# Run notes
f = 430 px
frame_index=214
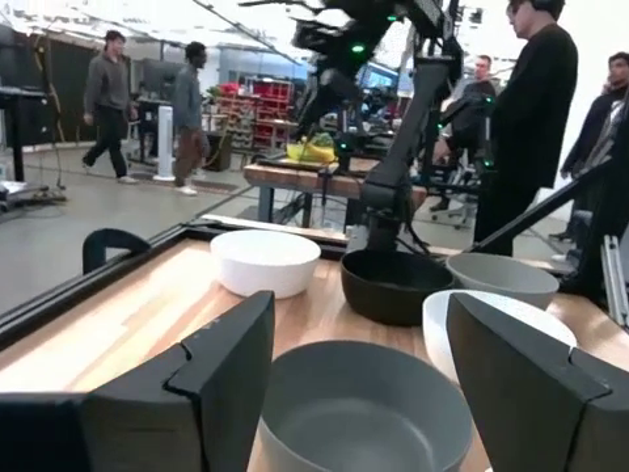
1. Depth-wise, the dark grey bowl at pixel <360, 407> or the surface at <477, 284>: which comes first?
dark grey bowl at pixel <360, 407>
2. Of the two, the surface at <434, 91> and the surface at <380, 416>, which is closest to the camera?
surface at <380, 416>
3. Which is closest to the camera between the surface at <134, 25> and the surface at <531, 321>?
surface at <531, 321>
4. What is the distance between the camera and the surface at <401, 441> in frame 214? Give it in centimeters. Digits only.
35.5
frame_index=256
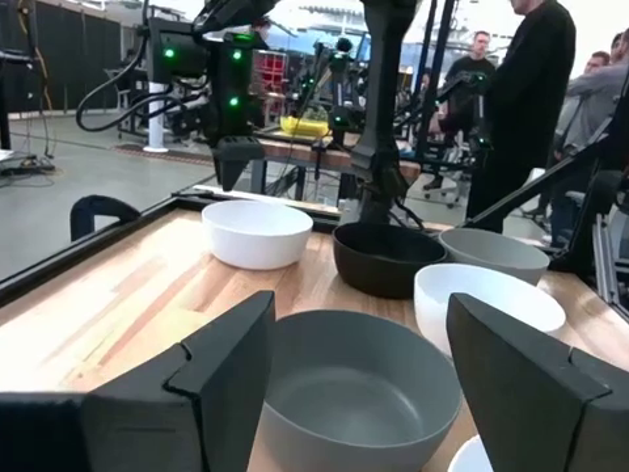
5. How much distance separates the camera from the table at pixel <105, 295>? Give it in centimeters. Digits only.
46.8
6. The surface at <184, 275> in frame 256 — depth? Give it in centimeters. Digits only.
53.6
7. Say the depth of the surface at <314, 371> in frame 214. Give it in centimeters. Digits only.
39.8
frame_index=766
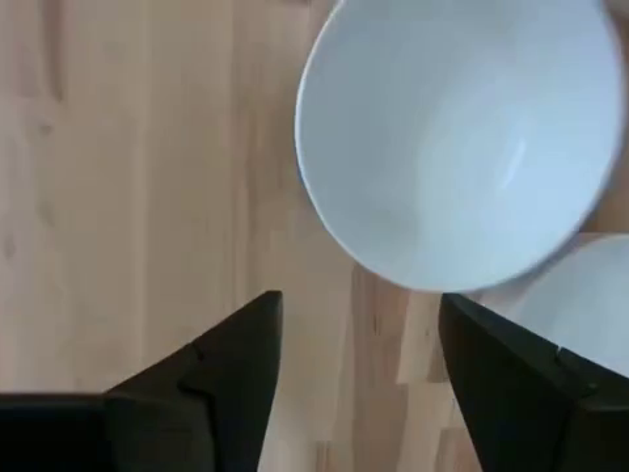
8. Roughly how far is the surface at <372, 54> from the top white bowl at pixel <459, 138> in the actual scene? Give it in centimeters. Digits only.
7.7
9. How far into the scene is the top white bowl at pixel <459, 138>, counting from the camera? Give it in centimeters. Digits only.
25.9
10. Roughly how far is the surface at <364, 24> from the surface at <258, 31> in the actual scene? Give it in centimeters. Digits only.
6.8
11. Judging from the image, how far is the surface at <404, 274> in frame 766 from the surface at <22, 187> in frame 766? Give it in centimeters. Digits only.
22.2
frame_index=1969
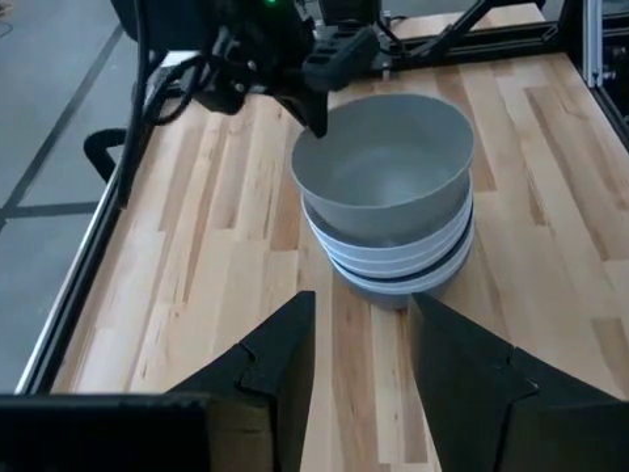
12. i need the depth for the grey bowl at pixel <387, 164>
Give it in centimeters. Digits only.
42.9
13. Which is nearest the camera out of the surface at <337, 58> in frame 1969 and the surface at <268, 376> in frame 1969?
surface at <268, 376> in frame 1969
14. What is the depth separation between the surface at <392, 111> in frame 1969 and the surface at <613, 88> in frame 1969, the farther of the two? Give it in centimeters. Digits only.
34.6
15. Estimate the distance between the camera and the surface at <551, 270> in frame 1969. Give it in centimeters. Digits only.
47.1
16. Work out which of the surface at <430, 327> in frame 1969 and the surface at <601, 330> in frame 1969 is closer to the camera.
surface at <430, 327> in frame 1969
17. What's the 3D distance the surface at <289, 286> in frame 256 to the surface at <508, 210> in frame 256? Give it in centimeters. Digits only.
42.1
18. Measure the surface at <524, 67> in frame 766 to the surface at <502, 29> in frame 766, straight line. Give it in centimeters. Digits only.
2.7
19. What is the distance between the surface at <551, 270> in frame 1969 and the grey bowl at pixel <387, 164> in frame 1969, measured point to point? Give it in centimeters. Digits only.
22.9
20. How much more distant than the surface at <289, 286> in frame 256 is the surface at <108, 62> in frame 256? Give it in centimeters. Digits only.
437.8
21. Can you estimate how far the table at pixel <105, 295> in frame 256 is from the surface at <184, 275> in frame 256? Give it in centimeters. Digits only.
9.5
